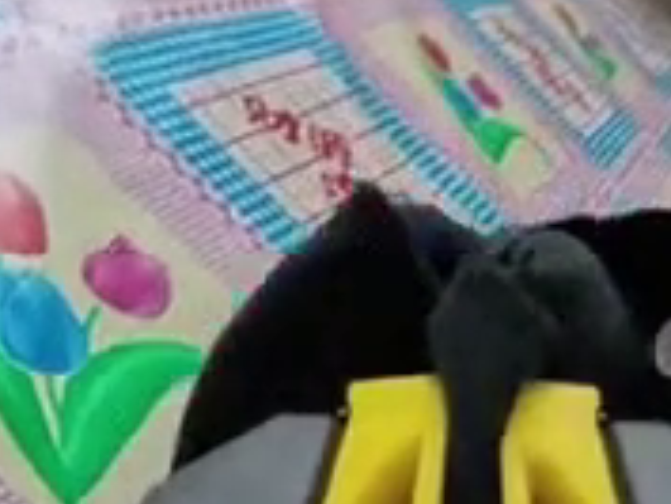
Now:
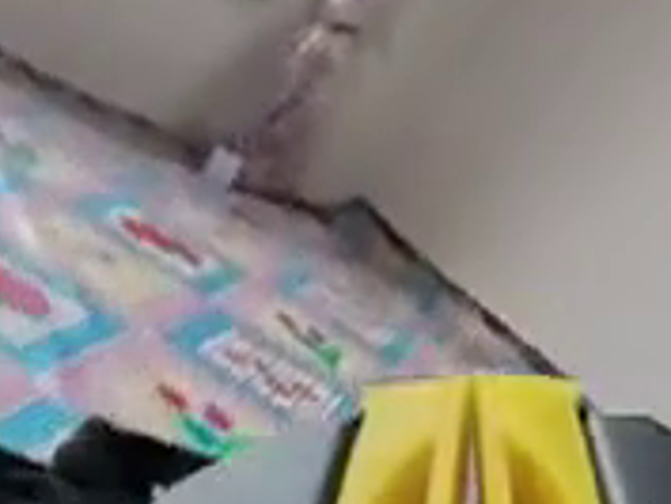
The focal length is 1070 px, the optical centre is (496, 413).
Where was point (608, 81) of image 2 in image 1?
out of view
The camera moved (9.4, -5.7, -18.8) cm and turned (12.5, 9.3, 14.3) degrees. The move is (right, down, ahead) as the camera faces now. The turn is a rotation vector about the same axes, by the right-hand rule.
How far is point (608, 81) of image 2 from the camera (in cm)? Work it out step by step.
Match in image 1: out of view, so can't triangulate
Depth by eye: about 229.6 cm
